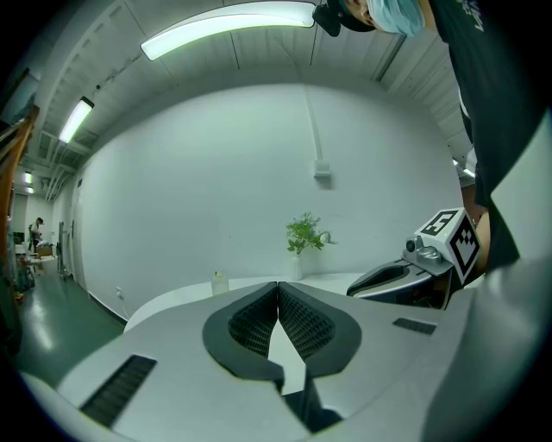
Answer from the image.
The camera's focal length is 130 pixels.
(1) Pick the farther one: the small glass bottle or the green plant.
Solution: the green plant
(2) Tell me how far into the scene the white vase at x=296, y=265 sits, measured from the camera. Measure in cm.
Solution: 62.0 cm
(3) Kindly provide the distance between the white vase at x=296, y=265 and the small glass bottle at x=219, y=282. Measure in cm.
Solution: 35.9 cm
